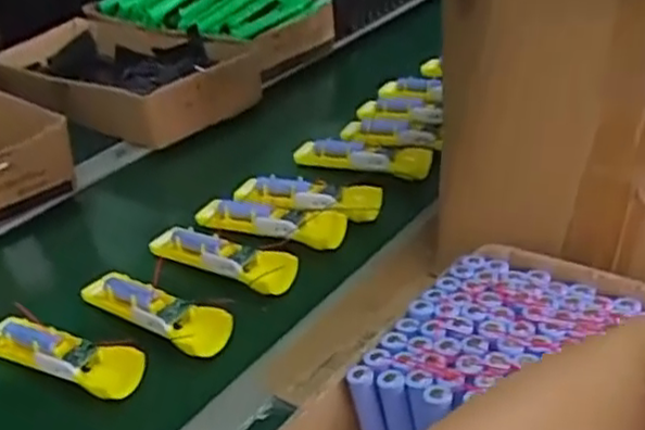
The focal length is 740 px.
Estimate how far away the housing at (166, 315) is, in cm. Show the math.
Edge pixels: (82, 288), (229, 340)
Physical size ≈ 14.2 cm
Size in the image = √((229 − 82)² + (340 − 288)²) = 156 px
Depth = focal length × physical size / size in the image = 740 × 14.2 / 156 = 67.4 cm
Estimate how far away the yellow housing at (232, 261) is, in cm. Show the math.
Edge pixels: (149, 243), (295, 279)
Physical size ≈ 14.7 cm
Size in the image = √((295 − 149)² + (279 − 243)²) = 150 px
Depth = focal length × physical size / size in the image = 740 × 14.7 / 150 = 72.5 cm
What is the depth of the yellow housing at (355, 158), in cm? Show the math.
Edge pixels: (294, 152), (430, 166)
Physical size ≈ 16.0 cm
Size in the image = √((430 − 294)² + (166 − 152)²) = 137 px
Depth = focal length × physical size / size in the image = 740 × 16.0 / 137 = 86.4 cm
